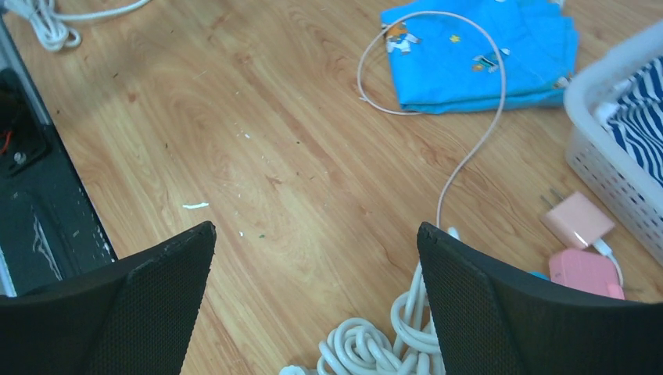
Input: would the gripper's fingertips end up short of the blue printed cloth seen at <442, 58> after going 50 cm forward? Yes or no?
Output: no
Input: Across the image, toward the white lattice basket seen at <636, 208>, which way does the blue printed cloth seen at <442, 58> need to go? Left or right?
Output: right
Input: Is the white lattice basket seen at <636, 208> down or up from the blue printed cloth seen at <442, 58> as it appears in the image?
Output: down
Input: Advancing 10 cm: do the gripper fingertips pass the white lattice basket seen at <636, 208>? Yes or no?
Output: yes
